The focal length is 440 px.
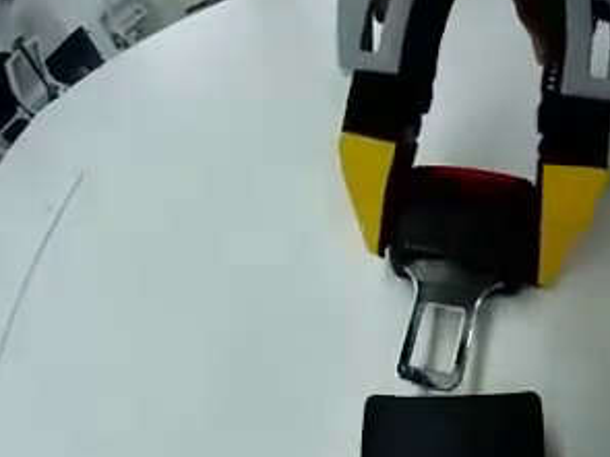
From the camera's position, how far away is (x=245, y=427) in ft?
0.518

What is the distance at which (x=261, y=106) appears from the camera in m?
0.313

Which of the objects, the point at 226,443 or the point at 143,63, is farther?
the point at 143,63

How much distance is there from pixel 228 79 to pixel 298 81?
0.087 m

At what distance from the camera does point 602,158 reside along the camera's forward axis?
0.115m

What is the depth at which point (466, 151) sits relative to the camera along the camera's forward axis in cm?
20.8

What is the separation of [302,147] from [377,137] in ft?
0.371

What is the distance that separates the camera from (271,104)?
308 millimetres

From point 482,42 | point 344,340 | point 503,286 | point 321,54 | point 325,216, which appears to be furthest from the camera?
point 321,54

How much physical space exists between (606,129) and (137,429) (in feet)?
0.724

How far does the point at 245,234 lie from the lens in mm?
226

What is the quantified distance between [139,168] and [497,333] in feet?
0.953

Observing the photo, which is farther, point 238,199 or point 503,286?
point 238,199

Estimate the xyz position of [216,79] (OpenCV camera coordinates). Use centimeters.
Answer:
(-8.8, -13.9, 38.7)

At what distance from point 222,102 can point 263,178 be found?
0.426ft

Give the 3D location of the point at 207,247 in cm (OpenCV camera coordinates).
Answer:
(-5.2, 0.7, 23.3)

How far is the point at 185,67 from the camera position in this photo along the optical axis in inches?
17.98

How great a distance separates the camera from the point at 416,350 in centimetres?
14.9

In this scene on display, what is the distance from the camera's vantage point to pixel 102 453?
18.1 cm

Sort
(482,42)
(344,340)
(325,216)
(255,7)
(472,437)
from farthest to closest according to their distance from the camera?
(255,7), (482,42), (325,216), (344,340), (472,437)

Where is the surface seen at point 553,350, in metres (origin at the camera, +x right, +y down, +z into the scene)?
(0.085, 0.040, 0.130)

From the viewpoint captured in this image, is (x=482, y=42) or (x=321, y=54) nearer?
(x=482, y=42)

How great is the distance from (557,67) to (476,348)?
0.102 meters
